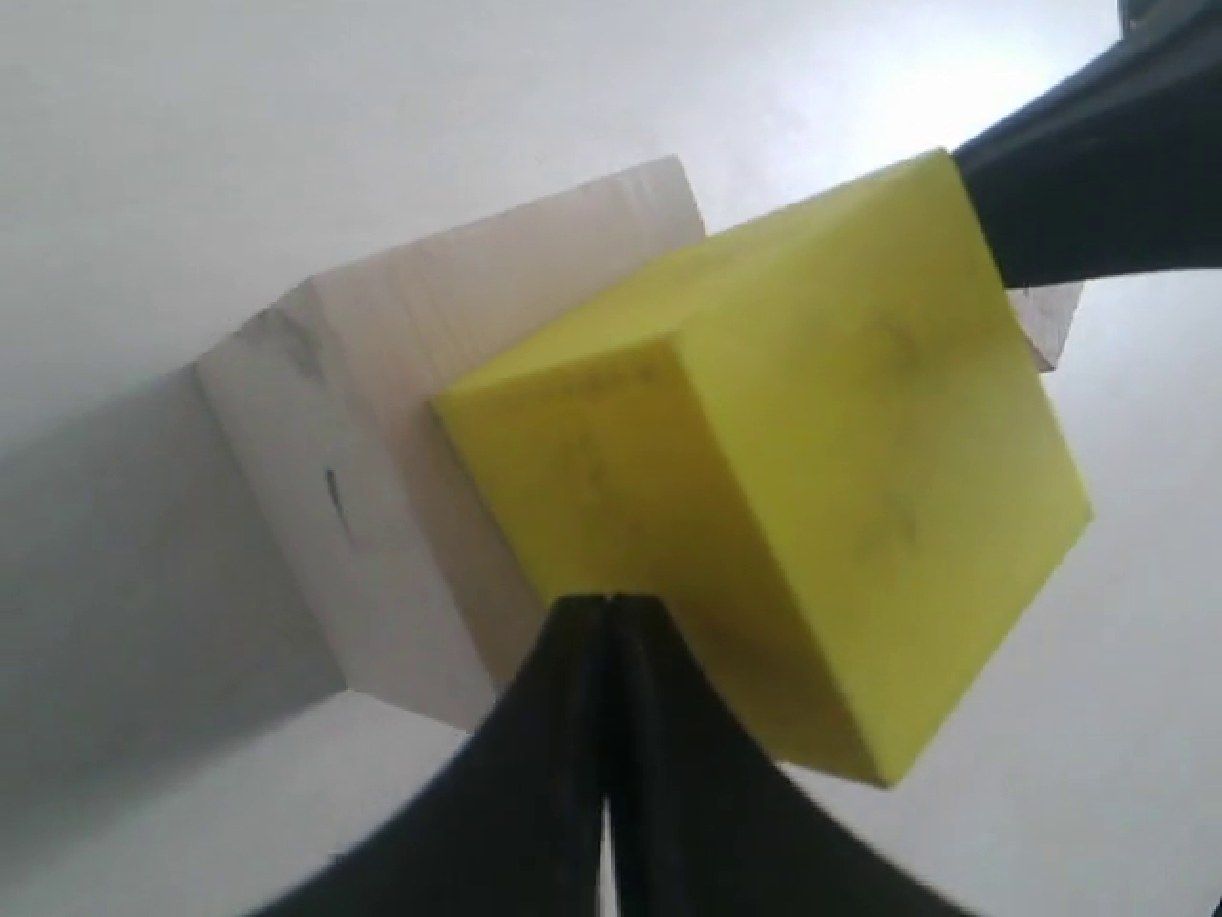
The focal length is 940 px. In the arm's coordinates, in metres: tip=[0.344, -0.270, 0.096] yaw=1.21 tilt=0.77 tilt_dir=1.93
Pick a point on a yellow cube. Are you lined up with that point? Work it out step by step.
Yellow cube: pixel (791, 434)
Where the gripper would land if it went straight down: (475, 637)
Gap right in the image ≈ 0.002 m
Gap up in the image ≈ 0.028 m
Image right, in the arm's axes = (cos(yaw), sin(yaw)) = (cos(1.21), sin(1.21)) = (0.353, 0.936)
Image up, in the arm's axes = (-sin(yaw), cos(yaw)) = (-0.936, 0.353)
Move = gap right · image right + gap up · image up = 0.002 · (0.353, 0.936) + 0.028 · (-0.936, 0.353) = (-0.026, 0.012) m
New position = tip + move = (0.344, -0.270) + (-0.026, 0.012) = (0.318, -0.258) m
Length of the move = √((-0.026)² + 0.012²) = 0.029 m
Lined up (within 0.02 m)? 0.029 ≥ 0.02, so no
